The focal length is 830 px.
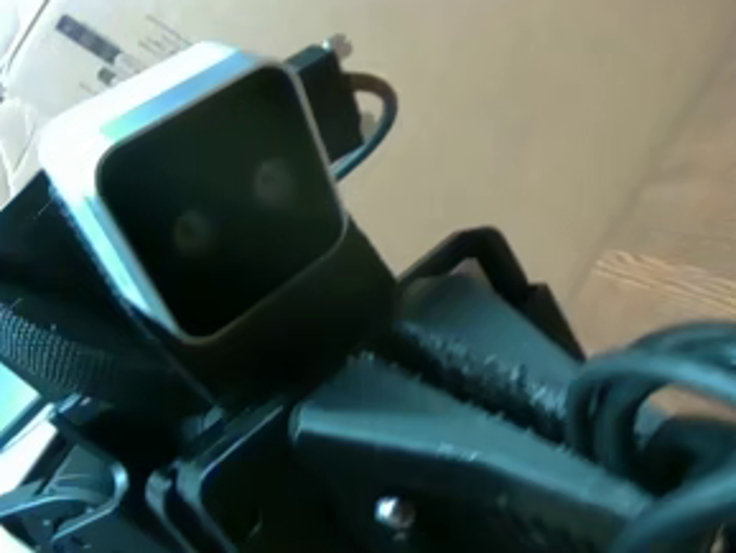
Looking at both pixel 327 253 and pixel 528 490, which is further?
pixel 327 253

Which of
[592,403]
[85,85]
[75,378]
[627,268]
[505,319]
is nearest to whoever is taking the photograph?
[592,403]

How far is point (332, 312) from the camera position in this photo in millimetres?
177

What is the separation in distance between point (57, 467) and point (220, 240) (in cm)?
17.7

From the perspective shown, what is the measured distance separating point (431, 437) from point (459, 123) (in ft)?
2.933

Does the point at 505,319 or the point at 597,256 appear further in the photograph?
the point at 597,256

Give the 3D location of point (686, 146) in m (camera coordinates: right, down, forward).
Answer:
(0.375, -0.153, 0.946)

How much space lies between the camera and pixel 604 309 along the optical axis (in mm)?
889

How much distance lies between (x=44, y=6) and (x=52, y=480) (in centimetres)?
78.4

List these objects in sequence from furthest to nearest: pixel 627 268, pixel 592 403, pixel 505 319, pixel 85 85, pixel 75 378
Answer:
pixel 85 85
pixel 627 268
pixel 75 378
pixel 505 319
pixel 592 403

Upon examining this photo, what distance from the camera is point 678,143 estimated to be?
96.8 cm

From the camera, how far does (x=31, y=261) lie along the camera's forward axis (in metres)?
0.219

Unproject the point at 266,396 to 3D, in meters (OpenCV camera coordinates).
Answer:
(-0.020, 0.025, 0.171)

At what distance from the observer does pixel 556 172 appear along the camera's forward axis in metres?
1.012

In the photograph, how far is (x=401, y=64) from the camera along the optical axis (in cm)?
99.1

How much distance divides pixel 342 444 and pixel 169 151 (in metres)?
0.058

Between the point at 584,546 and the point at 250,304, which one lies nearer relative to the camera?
the point at 584,546

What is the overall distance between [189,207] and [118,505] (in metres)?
0.147

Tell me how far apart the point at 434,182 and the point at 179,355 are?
864mm

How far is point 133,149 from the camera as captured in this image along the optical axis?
0.464ft

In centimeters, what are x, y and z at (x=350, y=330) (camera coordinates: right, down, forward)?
(-0.3, 1.2, 18.0)

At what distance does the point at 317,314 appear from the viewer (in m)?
0.175

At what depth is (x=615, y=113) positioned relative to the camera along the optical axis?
1006 millimetres
